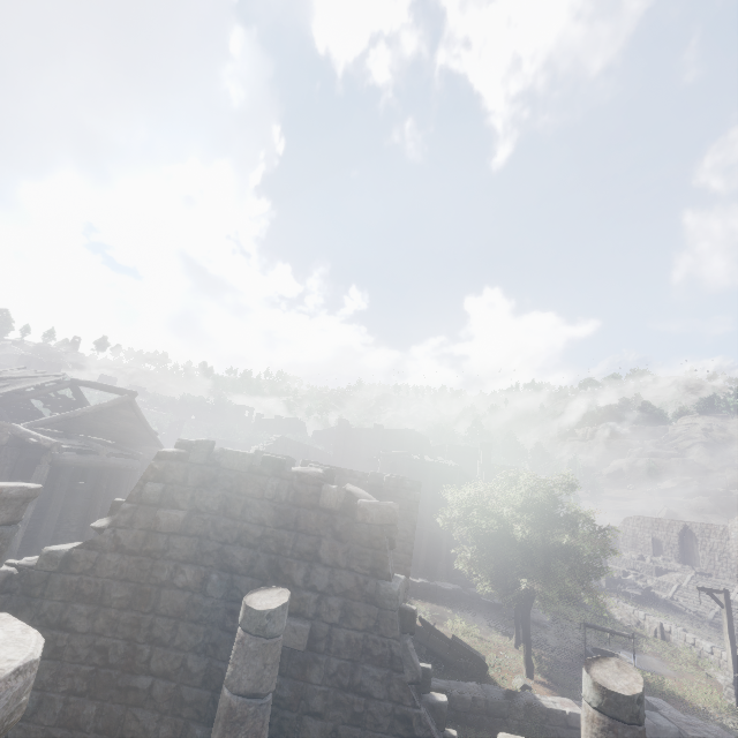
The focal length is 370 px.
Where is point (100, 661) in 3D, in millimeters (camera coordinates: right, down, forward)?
(-4379, 4775, 6027)

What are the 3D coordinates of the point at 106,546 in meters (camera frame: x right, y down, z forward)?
(-4.67, 3.15, 6.57)

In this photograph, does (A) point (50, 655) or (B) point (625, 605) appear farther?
(B) point (625, 605)

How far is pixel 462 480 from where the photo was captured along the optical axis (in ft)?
112

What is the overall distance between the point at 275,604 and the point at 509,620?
24.9 m

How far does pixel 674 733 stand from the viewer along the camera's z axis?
36.2ft

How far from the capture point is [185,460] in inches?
276

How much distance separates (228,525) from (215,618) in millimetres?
1441

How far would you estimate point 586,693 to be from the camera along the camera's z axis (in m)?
3.71

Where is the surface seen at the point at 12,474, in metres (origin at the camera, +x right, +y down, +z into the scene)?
(-14.60, 4.32, 15.09)

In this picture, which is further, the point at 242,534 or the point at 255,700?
the point at 242,534

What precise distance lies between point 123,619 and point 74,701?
4.13ft

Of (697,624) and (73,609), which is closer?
(73,609)

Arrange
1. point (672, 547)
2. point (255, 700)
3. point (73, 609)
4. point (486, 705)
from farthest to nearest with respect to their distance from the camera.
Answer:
point (672, 547)
point (486, 705)
point (73, 609)
point (255, 700)

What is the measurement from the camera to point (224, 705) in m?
3.60

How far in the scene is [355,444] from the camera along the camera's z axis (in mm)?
49156

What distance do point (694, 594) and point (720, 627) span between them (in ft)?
14.8

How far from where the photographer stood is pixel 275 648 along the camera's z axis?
12.4 ft

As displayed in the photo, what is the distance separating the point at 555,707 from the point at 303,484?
11.7 metres

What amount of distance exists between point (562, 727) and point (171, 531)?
13.0 metres

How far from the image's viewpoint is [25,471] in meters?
17.5

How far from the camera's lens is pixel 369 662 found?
5.89 meters

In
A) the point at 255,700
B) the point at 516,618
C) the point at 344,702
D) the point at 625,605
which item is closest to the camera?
the point at 255,700
